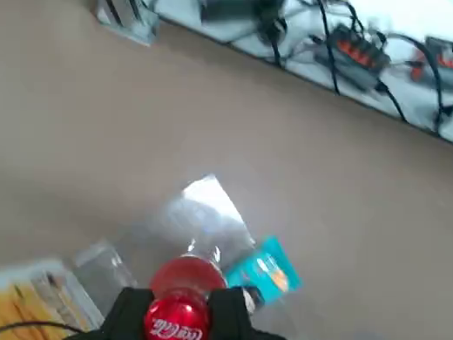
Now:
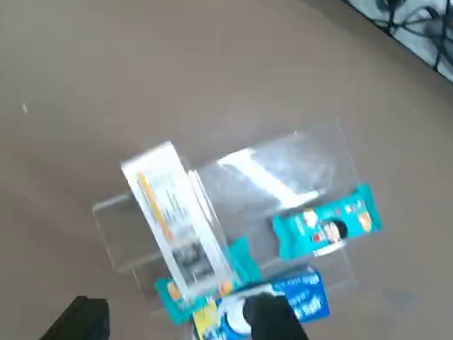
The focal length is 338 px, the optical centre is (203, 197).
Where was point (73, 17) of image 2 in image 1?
out of view
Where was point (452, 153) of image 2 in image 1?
[378, 172]
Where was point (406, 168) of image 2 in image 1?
[334, 199]
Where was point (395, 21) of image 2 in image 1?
[282, 54]
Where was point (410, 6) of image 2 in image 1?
[293, 38]
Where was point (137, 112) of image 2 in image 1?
[38, 202]
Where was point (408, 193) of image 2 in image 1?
[343, 225]
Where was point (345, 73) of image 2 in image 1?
[245, 115]
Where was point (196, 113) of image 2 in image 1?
[99, 190]
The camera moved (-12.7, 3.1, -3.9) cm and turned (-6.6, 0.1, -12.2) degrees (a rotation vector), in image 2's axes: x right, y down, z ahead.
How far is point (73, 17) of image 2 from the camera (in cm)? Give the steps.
In image 1: out of view, so can't triangulate
Estimated depth: about 50.6 cm
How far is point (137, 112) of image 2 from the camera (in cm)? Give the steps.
In image 1: (38, 202)
Lens distortion: small
With the camera's turn undone = (38, 202) rotated by (6.6, -0.1, 12.2) degrees = (42, 128)
Parallax in x = 42 - 137 = -95 px
Pixels from centre = 42 - 203 = -161 px
Depth = (focal length * move right - pixels from centre * move ahead) / parallax = (338 * (-12.7) - (-161) * (-3.9)) / (-95) = (-4292.6 - 627.9) / (-95) = -4920.5 / (-95) = 51.8 cm
